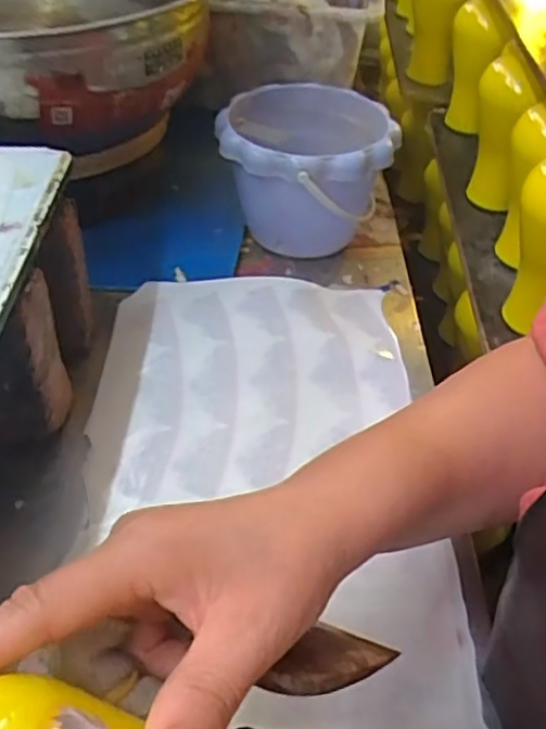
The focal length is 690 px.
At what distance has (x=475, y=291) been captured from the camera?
742 millimetres

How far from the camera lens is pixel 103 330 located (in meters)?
0.576

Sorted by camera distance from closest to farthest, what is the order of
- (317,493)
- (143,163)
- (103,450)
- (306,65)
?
(317,493)
(103,450)
(143,163)
(306,65)

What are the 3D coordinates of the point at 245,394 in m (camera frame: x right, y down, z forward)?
(-0.020, 0.023, 0.517)

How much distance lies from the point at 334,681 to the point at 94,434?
0.963 feet

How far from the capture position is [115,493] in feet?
1.439

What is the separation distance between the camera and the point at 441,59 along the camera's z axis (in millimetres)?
1211

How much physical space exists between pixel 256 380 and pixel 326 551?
28.4cm

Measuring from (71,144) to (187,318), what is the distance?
0.170 meters

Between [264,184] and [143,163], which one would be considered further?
[143,163]

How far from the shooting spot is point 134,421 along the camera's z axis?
19.51 inches

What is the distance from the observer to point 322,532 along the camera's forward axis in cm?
25.4

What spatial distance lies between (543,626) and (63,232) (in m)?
0.370

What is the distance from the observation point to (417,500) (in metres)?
0.292

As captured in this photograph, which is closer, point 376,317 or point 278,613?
point 278,613

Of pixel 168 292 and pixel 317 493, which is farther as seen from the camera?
pixel 168 292

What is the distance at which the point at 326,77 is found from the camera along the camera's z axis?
80.6 centimetres

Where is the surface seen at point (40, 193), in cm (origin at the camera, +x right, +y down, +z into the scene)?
(-15.0, -11.0, 45.7)

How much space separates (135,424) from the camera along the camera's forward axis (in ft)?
1.619

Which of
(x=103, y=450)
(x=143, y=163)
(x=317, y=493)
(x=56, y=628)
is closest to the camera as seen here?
(x=56, y=628)

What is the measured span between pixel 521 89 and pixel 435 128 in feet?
0.974

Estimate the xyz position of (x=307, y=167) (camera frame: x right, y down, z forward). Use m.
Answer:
(0.028, -0.155, 0.546)

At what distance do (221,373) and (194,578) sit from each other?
0.304 meters
